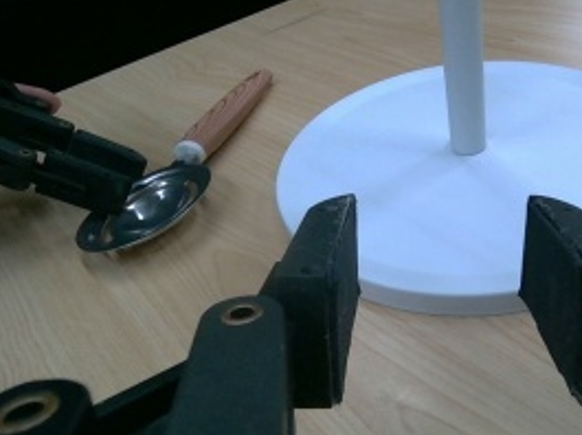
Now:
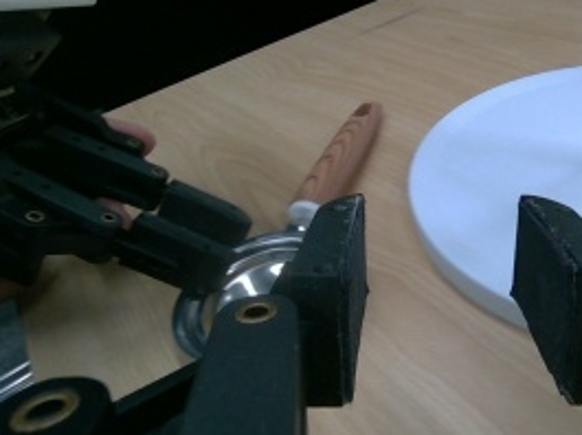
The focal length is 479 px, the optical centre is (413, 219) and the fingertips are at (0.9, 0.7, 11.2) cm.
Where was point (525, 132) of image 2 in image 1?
[390, 125]
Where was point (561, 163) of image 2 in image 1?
[414, 152]
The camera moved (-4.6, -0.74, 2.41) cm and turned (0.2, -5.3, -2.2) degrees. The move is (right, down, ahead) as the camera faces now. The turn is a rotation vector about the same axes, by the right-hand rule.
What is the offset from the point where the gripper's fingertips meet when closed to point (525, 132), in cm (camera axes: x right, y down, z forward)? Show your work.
Match in image 1: (390, 125)
Lens distortion: small
Corrected for the turn = (390, 125) rotated by (-0.2, 5.3, 2.2) degrees = (438, 127)
Shift in x = 438 - 525 = -87 px
Pixels from centre = 438 - 413 = 25 px
Depth = (focal length * move right - pixels from centre * move ahead) / shift = (479 * (-4.6) - 25 * 2.41) / (-87) = (-2203.4 - 60.25) / (-87) = -2263.65 / (-87) = 26.0 cm
Right of the camera = (x - centre x) * depth / focal length = (525 - 413) * 26.0 / 479 = 6.1 cm
Down from the camera = (y - centre y) * depth / focal length = (132 - 219) * 26.0 / 479 = -4.7 cm
Offset = (right, down, depth) - fingertips = (6.1, -4.7, 26.0) - (0.9, 0.7, 11.2) = (5.2, -5.4, 14.8) cm
Would the fingertips close on that exact spot? no
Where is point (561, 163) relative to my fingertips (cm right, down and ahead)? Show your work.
Match in image 1: (414, 152)
Lens distortion: small
Corrected for the turn = (414, 152) rotated by (-0.2, 5.3, 2.2) degrees = (461, 154)
Shift in x = 461 - 561 = -100 px
Pixels from centre = 461 - 413 = 48 px
Depth = (focal length * move right - pixels from centre * move ahead) / shift = (479 * (-4.6) - 48 * 2.41) / (-100) = (-2203.4 - 115.68) / (-100) = -2319.08 / (-100) = 23.2 cm
Right of the camera = (x - centre x) * depth / focal length = (561 - 413) * 23.2 / 479 = 7.2 cm
Down from the camera = (y - centre y) * depth / focal length = (163 - 219) * 23.2 / 479 = -2.7 cm
Offset = (right, down, depth) - fingertips = (7.2, -2.7, 23.2) - (0.9, 0.7, 11.2) = (6.3, -3.4, 12.0) cm
Would the fingertips close on that exact spot? no
